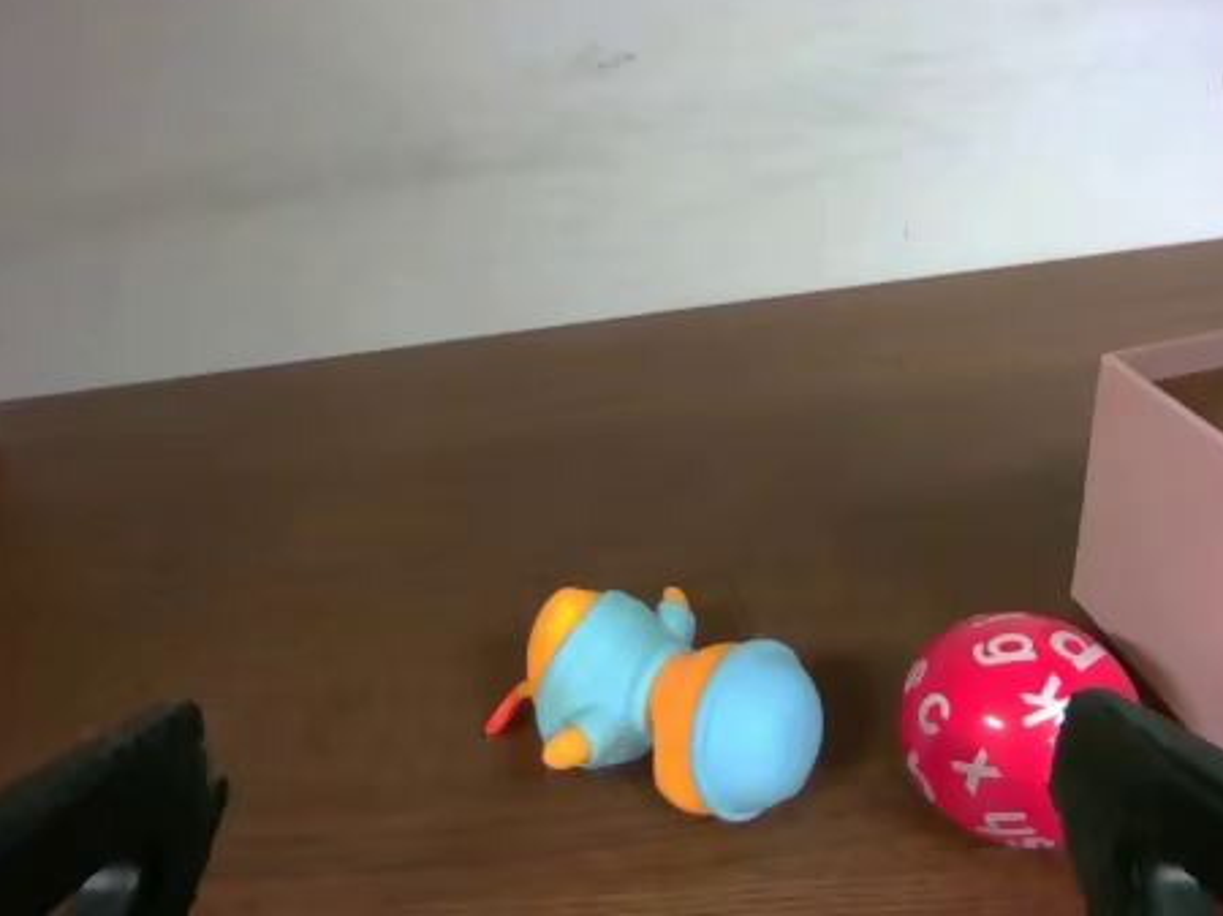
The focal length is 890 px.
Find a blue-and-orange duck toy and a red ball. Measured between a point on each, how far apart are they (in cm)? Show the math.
Blue-and-orange duck toy: at (631, 694), depth ≈ 28.1 cm
Red ball: at (996, 675), depth ≈ 23.8 cm
Offset in the image plane ≈ 10.1 cm
Depth offset = 28.1 - 23.8 = 4.3 cm
Total distance = sqrt(offset in the image plane^2 + depth offset^2) = sqrt(10.1^2 + 4.3^2) = 11.0 cm
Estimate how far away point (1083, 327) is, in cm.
50.6
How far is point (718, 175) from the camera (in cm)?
57.8
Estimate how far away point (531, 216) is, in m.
0.593
